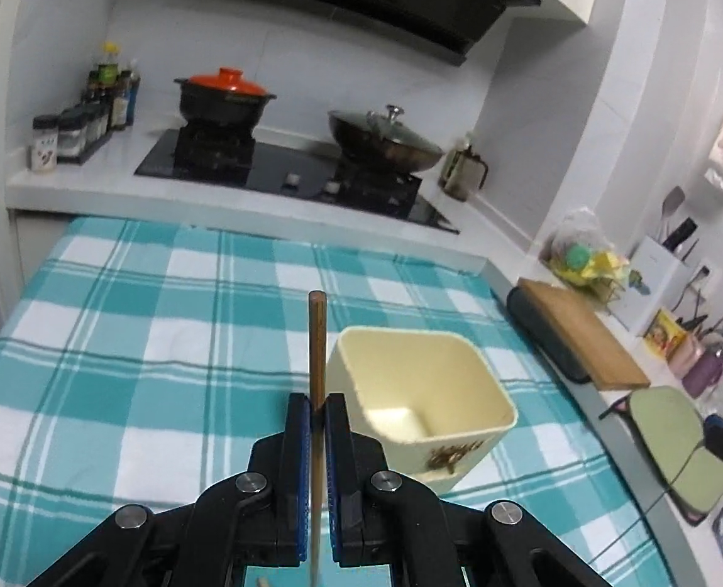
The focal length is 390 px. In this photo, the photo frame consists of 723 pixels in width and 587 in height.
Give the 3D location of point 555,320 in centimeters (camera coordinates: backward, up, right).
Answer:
(-67.3, -4.8, 37.1)

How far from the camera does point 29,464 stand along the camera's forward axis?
0.221m

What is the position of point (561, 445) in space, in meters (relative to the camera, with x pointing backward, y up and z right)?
(-0.502, -0.223, 0.311)

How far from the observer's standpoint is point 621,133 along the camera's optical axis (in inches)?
34.49

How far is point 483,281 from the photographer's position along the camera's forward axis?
0.878m

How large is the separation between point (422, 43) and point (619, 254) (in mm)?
865

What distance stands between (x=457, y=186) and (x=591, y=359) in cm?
83.3

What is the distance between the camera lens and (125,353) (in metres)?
0.372

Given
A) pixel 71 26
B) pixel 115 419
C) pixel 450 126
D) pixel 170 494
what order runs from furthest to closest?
pixel 450 126 → pixel 71 26 → pixel 115 419 → pixel 170 494

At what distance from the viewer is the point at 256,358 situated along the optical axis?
17.61 inches

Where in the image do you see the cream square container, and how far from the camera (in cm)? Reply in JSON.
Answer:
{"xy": [419, 393], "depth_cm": 44.2}

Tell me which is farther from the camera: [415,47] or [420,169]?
[415,47]

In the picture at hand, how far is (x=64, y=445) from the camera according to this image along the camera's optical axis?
254 millimetres

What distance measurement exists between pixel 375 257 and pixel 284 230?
189mm

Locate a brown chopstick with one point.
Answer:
(317,348)

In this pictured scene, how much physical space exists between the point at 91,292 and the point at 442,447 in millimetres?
459

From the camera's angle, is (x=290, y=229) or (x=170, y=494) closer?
(x=170, y=494)

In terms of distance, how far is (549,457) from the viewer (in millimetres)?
474

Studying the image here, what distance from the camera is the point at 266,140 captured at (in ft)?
3.639
